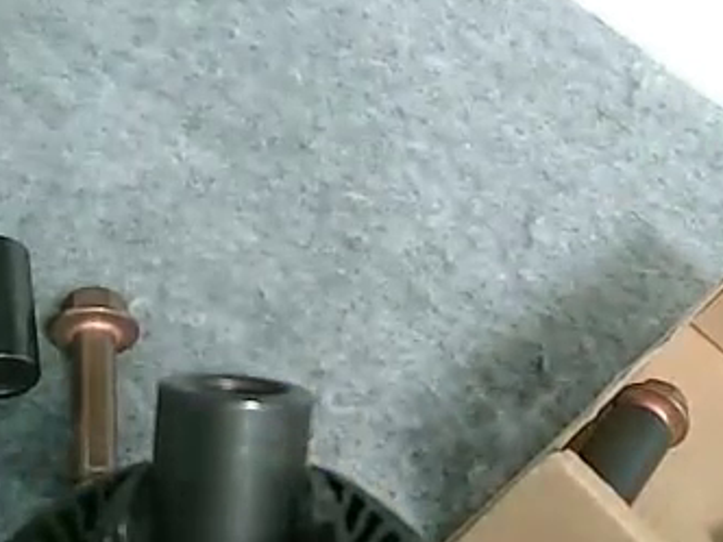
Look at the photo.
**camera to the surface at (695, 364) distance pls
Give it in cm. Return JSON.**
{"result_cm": 31.4}

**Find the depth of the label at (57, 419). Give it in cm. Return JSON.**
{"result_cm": null}

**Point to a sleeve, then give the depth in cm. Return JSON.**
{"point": [223, 527], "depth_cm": 11.0}

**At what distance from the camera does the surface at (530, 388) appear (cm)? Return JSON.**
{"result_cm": 27.7}

